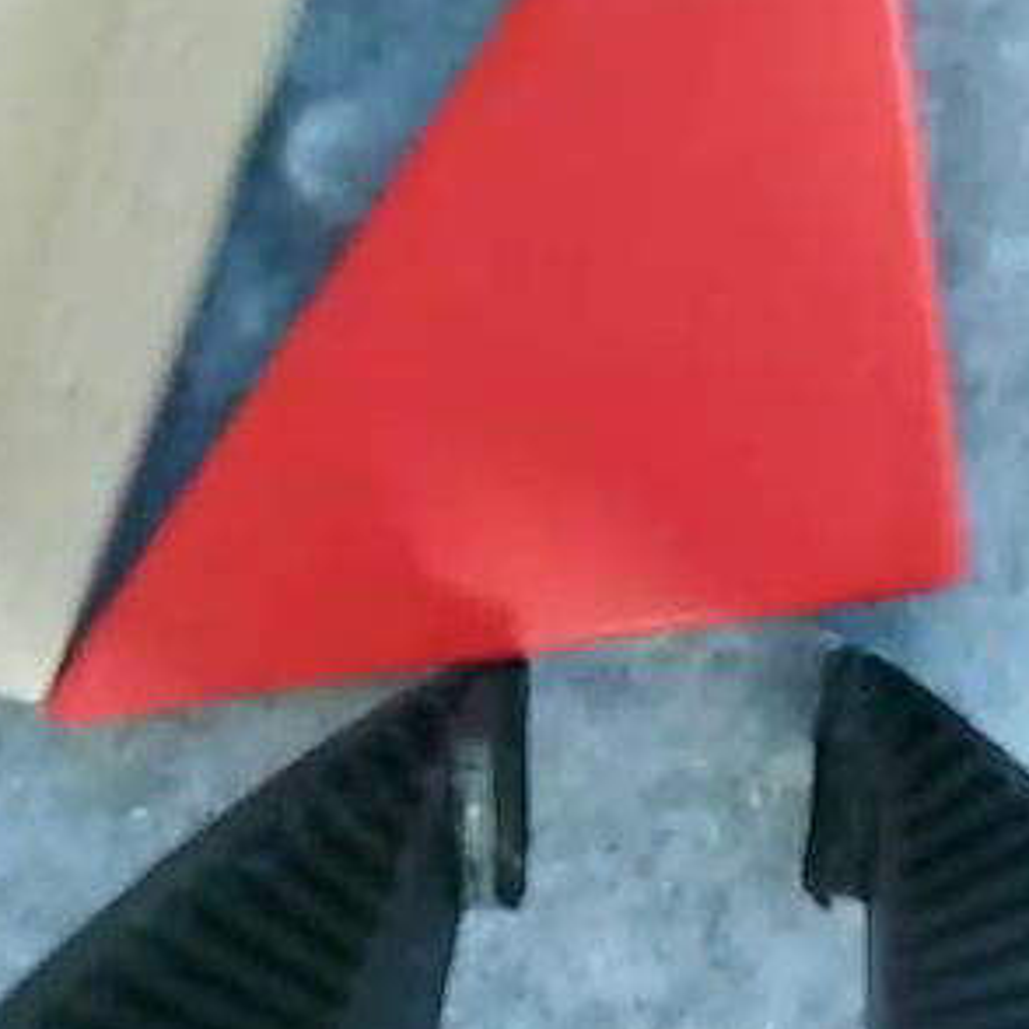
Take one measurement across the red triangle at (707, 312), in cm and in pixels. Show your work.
True size ≈ 4.4 cm
Endpoints: (432, 129), (953, 477)
Apparent size = √((953 − 432)² + (477 − 129)²) = 627 px
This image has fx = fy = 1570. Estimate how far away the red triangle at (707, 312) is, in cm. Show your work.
Depth = focal length × true size ÷ apparent size = 1570 × 4.4 ÷ 627 = 11.0 cm
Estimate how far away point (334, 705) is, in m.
0.124
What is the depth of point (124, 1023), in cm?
8.4
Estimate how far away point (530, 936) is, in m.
0.130
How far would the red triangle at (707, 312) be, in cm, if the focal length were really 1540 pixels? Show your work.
Depth = focal length × true size ÷ apparent size = 1540 × 4.4 ÷ 627 = 10.8 cm
